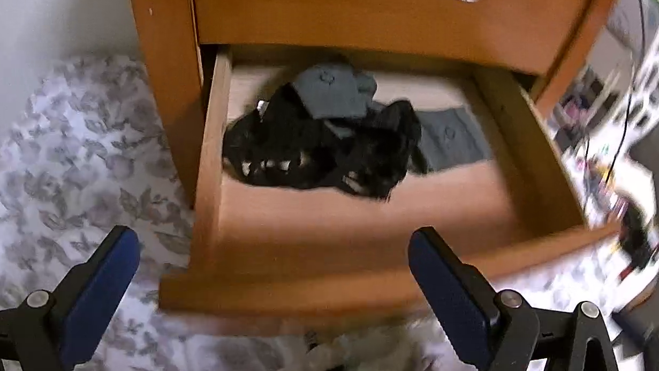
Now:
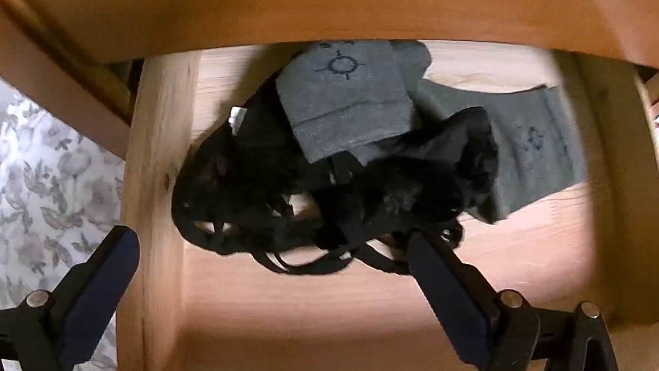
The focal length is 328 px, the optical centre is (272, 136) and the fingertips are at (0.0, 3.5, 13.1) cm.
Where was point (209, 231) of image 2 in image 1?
[244, 168]
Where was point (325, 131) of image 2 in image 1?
[319, 106]
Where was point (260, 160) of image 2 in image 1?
[278, 126]
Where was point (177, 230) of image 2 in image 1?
[223, 167]
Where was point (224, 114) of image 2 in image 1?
[249, 109]
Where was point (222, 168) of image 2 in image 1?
[249, 137]
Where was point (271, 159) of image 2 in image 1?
[285, 125]
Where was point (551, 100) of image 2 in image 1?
[461, 115]
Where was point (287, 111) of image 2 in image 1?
[298, 93]
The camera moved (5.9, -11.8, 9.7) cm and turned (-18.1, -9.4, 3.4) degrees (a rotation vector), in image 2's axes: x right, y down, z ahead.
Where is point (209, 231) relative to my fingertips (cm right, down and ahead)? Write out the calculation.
In image 1: (244, 168)
Lens distortion: small
Corrected for the turn = (244, 168) rotated by (18.1, 9.4, -3.4) degrees = (297, 63)
Shift in y = 63 − 231 = -168 px
Pixels from centre = 63 − 136 = -73 px
Depth = (focal length × move down − pixels from centre × move ahead) / shift = (328 × (-11.8) − (-73) × 9.7) / (-168) = (-3870.4 − (-708.1)) / (-168) = -3162.3 / (-168) = 18.8 cm
Right of the camera ≈ -3.7 cm
Down from the camera ≈ 5.7 cm
From the fingertips = (right, down, depth) − fingertips = (-3.7, 5.7, 18.8) − (0.0, 3.5, 13.1) = (-3.7, 2.2, 5.7) cm
Between the fingers? no
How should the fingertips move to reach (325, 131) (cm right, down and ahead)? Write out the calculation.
In image 1: (319, 106)
Lens distortion: small
Corrected for the turn = (319, 106) rotated by (18.1, 9.4, -3.4) degrees = (378, -14)
Shift in y = -14 − 131 = -145 px
Pixels from centre = -14 − 136 = -150 px
Depth = (focal length × move down − pixels from centre × move ahead) / shift = (328 × (-11.8) − (-150) × 9.7) / (-145) = (-3870.4 − (-1455)) / (-145) = -2415.4 / (-145) = 16.7 cm
Right of the camera = (x − centre x) × depth / focal length = (325 − 272) × 16.7 / 328 = 2.7 cm
Down from the camera = (y − centre y) × depth / focal length = (131 − 136) × 16.7 / 328 = -0.3 cm
From the fingertips = (right, down, depth) − fingertips = (2.7, -0.3, 16.7) − (0.0, 3.5, 13.1) = (2.7, -3.8, 3.6) cm
Between the fingers? no
